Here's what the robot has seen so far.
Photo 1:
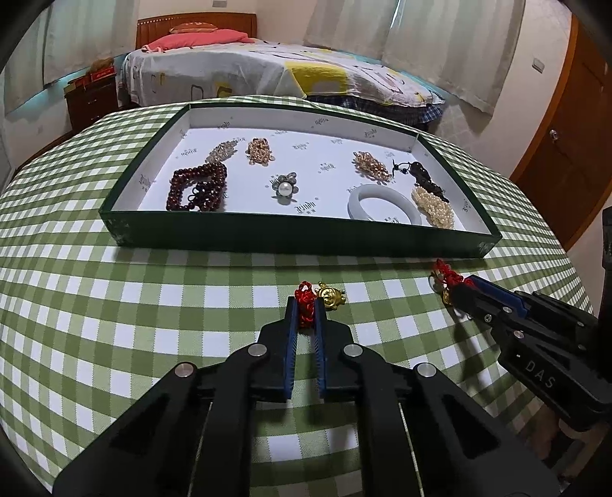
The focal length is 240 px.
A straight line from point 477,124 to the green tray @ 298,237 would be 177.8 cm long.
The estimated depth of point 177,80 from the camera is 65.7 cm.
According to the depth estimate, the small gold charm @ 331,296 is 13.5 cm from the camera.
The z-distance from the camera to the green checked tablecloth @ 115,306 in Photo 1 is 10.6 cm.
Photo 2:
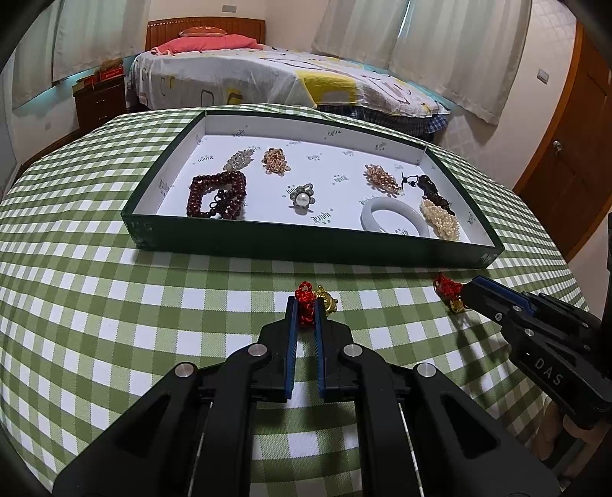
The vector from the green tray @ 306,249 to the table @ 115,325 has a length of 13.6 cm.
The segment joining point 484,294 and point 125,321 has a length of 23.5 cm.
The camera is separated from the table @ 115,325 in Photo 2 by 10.3 cm.
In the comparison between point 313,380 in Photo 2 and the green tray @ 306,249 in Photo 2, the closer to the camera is point 313,380 in Photo 2.
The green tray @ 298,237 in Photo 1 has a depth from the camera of 14.3 cm.
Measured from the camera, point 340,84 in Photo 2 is 50.5 cm away.
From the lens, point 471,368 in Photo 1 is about 11.9 cm away.
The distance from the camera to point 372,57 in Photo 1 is 130.7 cm.
